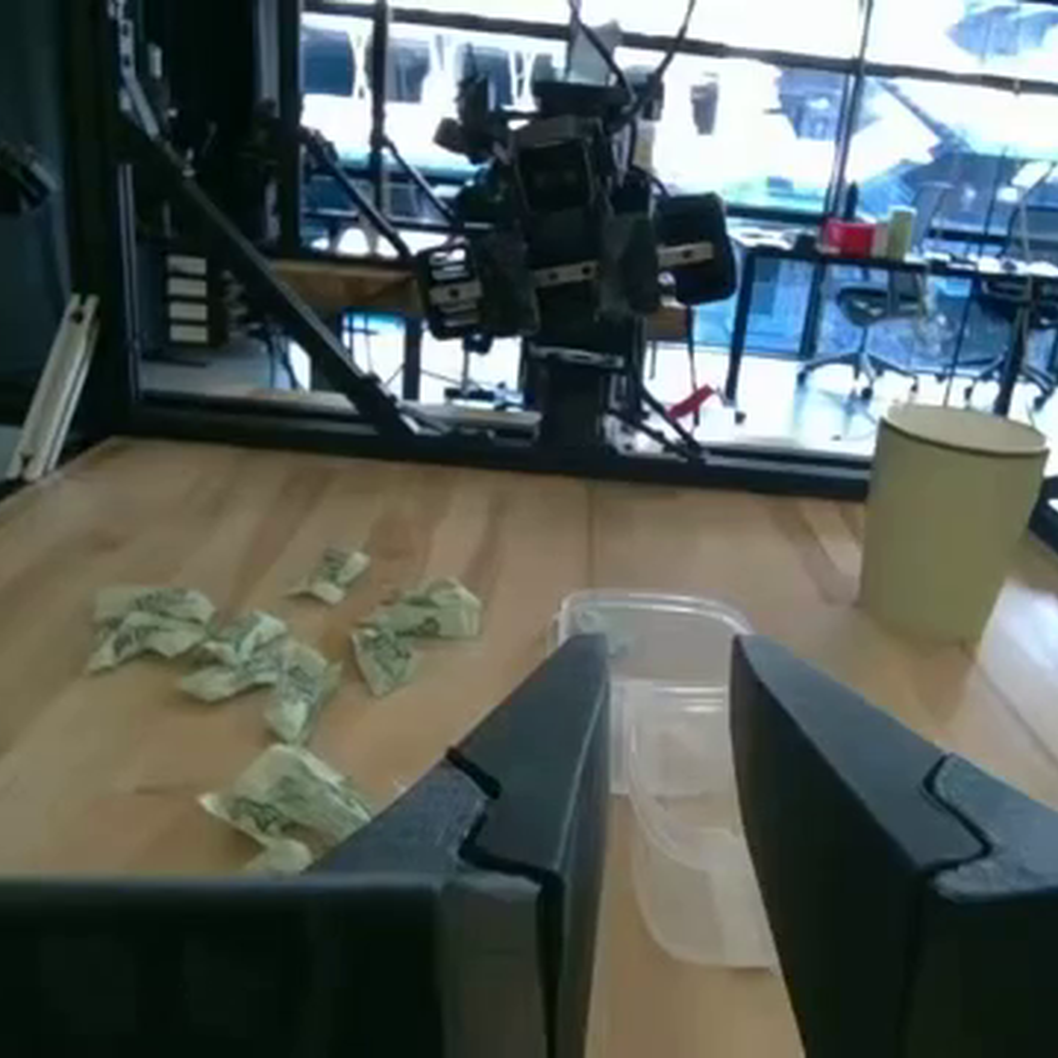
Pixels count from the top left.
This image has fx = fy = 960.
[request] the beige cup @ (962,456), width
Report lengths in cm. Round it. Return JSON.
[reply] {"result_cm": 8}
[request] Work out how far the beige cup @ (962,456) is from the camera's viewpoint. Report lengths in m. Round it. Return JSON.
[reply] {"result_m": 0.52}
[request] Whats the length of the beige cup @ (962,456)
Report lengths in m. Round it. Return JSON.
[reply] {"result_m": 0.13}
